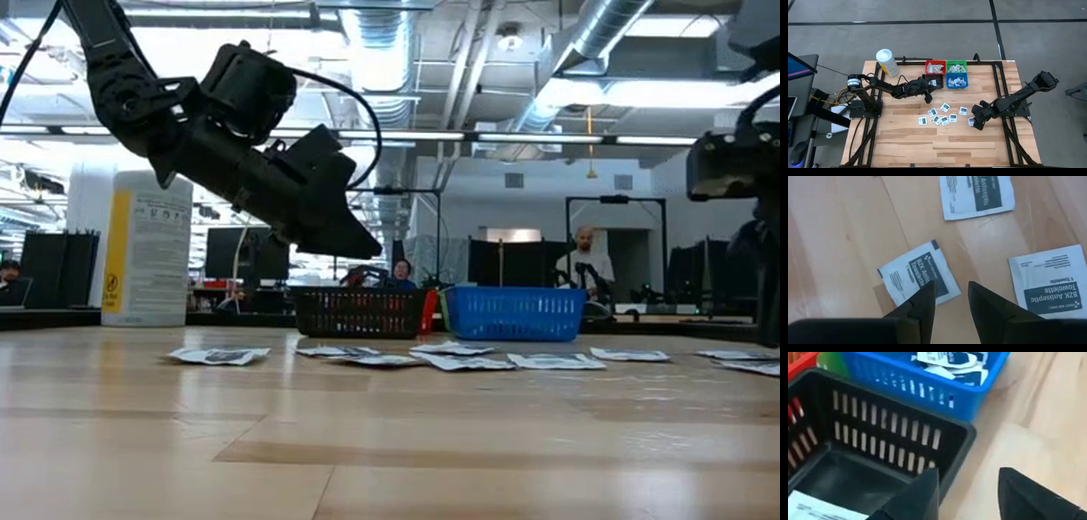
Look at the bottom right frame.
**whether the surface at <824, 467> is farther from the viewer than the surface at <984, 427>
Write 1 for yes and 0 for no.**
0

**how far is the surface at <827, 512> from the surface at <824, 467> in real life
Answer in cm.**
Roughly 3.7 cm in a straight line.

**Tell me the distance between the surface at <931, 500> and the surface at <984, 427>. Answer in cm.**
They're about 17.4 cm apart.

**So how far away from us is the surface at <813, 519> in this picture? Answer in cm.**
Around 18.2 cm.

